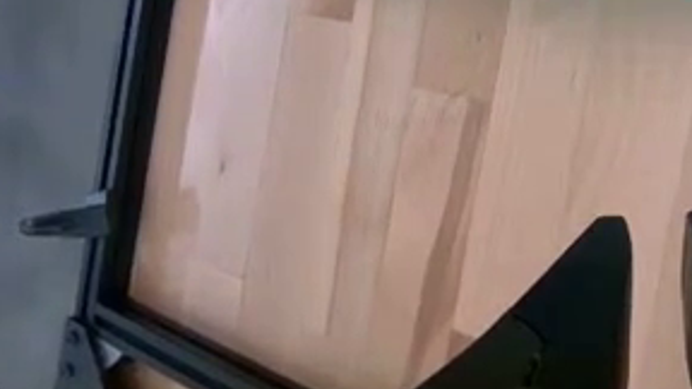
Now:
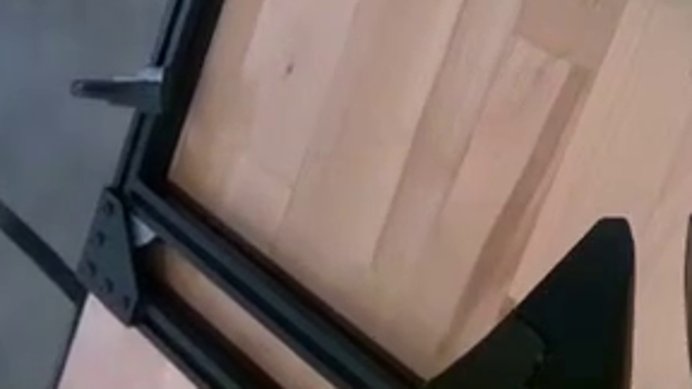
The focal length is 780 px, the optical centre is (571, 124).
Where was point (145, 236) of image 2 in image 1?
[112, 356]
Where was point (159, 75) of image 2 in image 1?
[103, 198]
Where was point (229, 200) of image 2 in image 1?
[187, 305]
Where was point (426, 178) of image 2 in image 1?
[361, 238]
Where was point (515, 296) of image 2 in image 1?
[463, 326]
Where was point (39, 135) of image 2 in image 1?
[30, 316]
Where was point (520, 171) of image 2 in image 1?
[442, 210]
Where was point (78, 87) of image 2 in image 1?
[27, 225]
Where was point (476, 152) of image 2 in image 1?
[401, 202]
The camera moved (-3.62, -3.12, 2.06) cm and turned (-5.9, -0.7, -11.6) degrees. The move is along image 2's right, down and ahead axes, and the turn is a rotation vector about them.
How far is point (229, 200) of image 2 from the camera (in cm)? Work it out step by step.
Same point in image 1: (187, 305)
Lens distortion: small
Corrected for the turn = (187, 305) rotated by (5.9, 0.7, 11.6) degrees = (184, 144)
Disparity in y = 144 - 200 = -56 px
Pixels from centre = 144 - 124 = 20 px
Depth = (focal length × move down - pixels from centre × move ahead) / disparity = (780 × (-3.12) - 20 × 2.06) / (-56) = (-2433.6 - 41.2) / (-56) = -2474.8 / (-56) = 44.2 cm
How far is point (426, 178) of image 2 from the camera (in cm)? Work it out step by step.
Same point in image 1: (361, 238)
Lens distortion: small
Corrected for the turn = (361, 238) rotated by (5.9, 0.7, 11.6) degrees = (362, 114)
Disparity in x = 362 - 426 = -64 px
Pixels from centre = 362 - 571 = -209 px
Depth = (focal length × move right - pixels from centre × move ahead) / disparity = (780 × (-3.62) - (-209) × 2.06) / (-64) = (-2823.6 - (-430.54)) / (-64) = -2393.06 / (-64) = 37.4 cm
